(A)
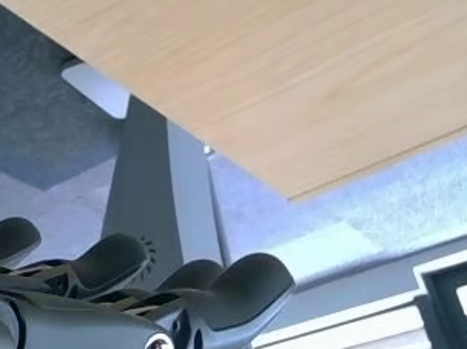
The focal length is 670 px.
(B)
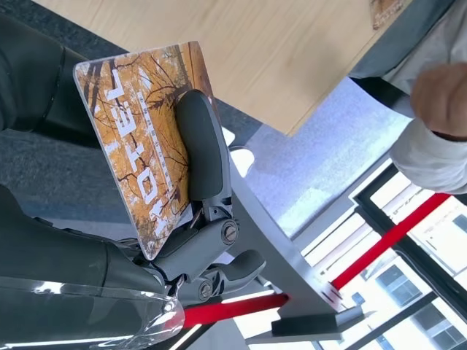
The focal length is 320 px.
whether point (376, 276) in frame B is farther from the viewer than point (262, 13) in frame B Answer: yes
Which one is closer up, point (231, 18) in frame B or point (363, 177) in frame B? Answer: point (231, 18) in frame B
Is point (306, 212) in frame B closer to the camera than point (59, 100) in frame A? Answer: no
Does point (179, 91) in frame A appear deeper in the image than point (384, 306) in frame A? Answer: no
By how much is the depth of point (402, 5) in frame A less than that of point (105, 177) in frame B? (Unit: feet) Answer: 3.5
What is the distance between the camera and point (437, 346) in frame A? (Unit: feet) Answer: 12.7
